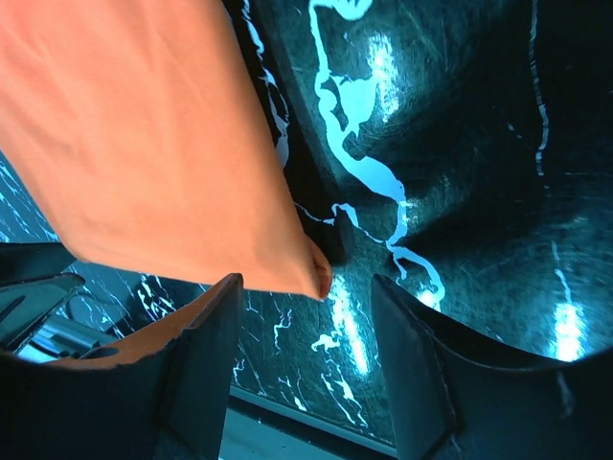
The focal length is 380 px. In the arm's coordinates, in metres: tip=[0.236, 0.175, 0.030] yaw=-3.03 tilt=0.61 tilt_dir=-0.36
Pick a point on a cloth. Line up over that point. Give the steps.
Cloth: pixel (135, 133)
Spot straight below the gripper: (322, 264)
Offset right in the image: about -0.093 m
Offset up in the image: about 0.044 m
Image right, in the arm's axes = (cos(yaw), sin(yaw)) = (cos(-3.03), sin(-3.03)) = (-0.994, -0.111)
Image up, in the arm's axes = (-sin(yaw), cos(yaw)) = (0.111, -0.994)
Move = offset right * image right + offset up * image up = -0.093 * (-0.994, -0.111) + 0.044 * (0.111, -0.994) = (0.097, -0.033) m
New position = tip + move = (0.236, 0.175) + (0.097, -0.033) = (0.333, 0.142) m
Distance to move = sqrt(0.097^2 + (-0.033)^2) = 0.102 m
Lined up to begin with (within 0.02 m)? 0.102 >= 0.02, so no
